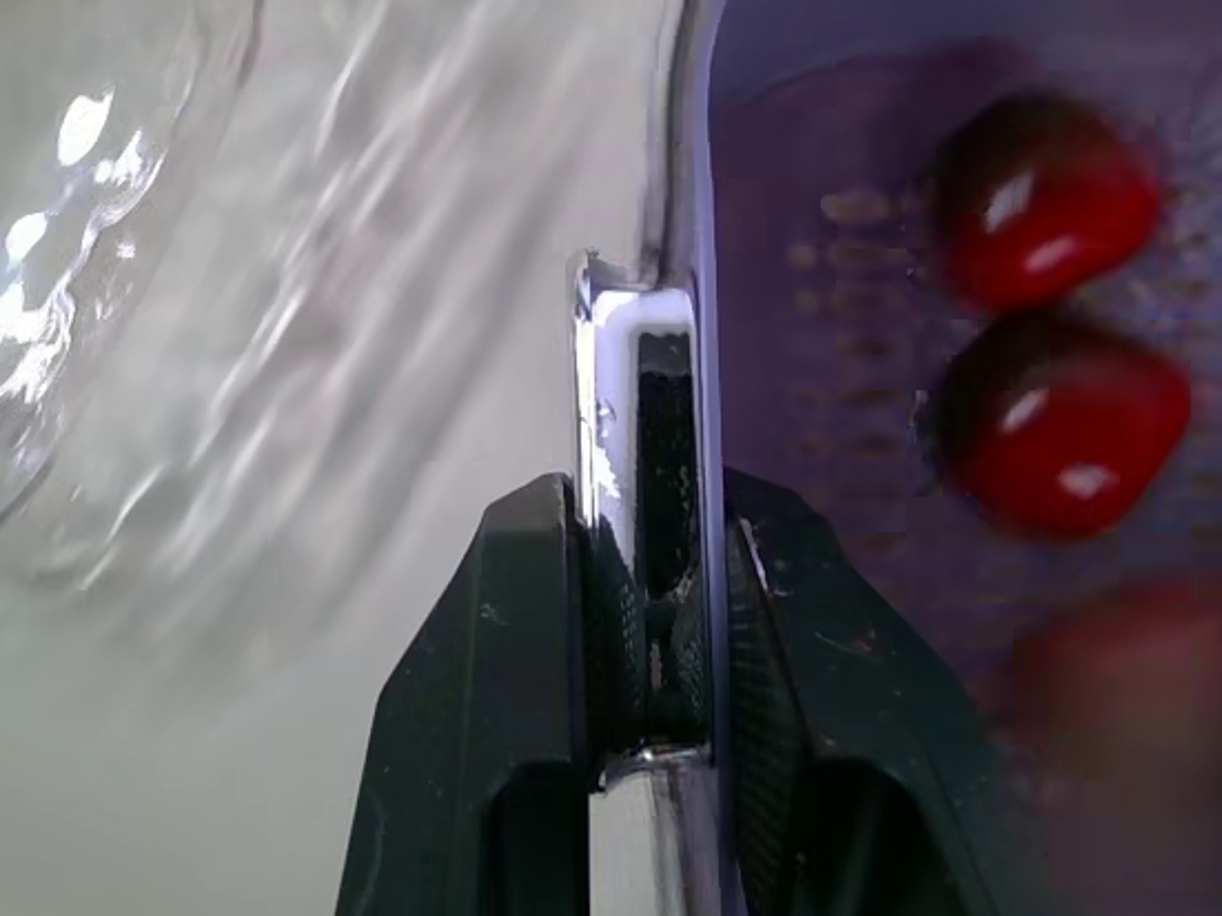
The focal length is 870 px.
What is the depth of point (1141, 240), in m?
0.127
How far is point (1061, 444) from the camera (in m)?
0.124
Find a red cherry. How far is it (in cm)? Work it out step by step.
Pixel: (1047, 202)
Endpoints: (985, 109), (1080, 282)
Apparent size = sqrt((1080 - 985)^2 + (282 - 109)^2) = 197 px
Actual size ≈ 2.9 cm
Depth = focal length * actual size / apparent size = 870 * 2.9 / 197 = 12.8 cm
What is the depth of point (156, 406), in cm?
15.7
